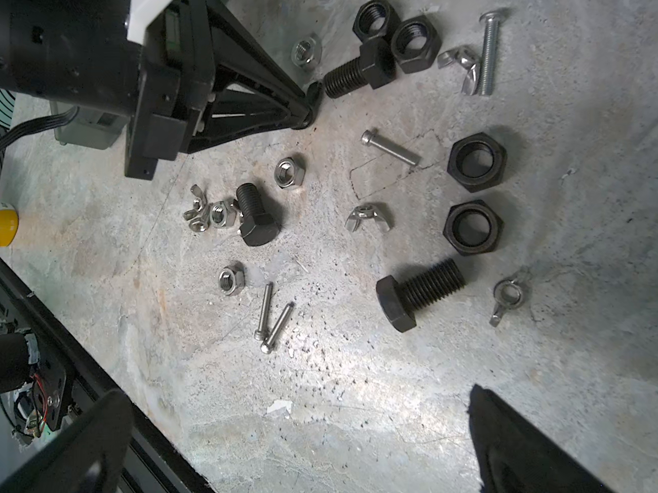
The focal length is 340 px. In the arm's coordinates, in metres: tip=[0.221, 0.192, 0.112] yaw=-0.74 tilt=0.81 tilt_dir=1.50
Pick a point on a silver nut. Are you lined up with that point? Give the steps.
Silver nut: at (290, 173)
Where the gripper would land if lowered vertically: (402, 343)
Gap right in the image ≈ -0.071 m
Gap up in the image ≈ 0.097 m
Image right, in the arm's axes = (cos(yaw), sin(yaw)) = (cos(-0.74), sin(-0.74)) = (0.738, -0.674)
Image up, in the arm's axes = (-sin(yaw), cos(yaw)) = (0.674, 0.738)
Move = gap right × image right + gap up × image up = -0.071 × (0.738, -0.674) + 0.097 × (0.674, 0.738) = (0.013, 0.119) m
New position = tip + move = (0.221, 0.192) + (0.013, 0.119) = (0.234, 0.311) m
Length of the move = √(0.013² + 0.119²) = 0.120 m
Lined up (within 0.02 m)? 0.120 ≥ 0.02, so no
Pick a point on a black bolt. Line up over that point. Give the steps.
Black bolt: at (260, 228)
Where the gripper would land if lowered vertically: (402, 343)
Gap right in the image ≈ -0.084 m
Gap up in the image ≈ 0.061 m
Image right, in the arm's axes = (cos(yaw), sin(yaw)) = (cos(-0.74), sin(-0.74)) = (0.738, -0.674)
Image up, in the arm's axes = (-sin(yaw), cos(yaw)) = (0.674, 0.738)
Move = gap right × image right + gap up × image up = -0.084 × (0.738, -0.674) + 0.061 × (0.674, 0.738) = (-0.021, 0.102) m
New position = tip + move = (0.221, 0.192) + (-0.021, 0.102) = (0.200, 0.294) m
Length of the move = √((-0.021)² + 0.102²) = 0.104 m
Lined up before the move (within 0.02 m)? 0.104 ≥ 0.02, so no
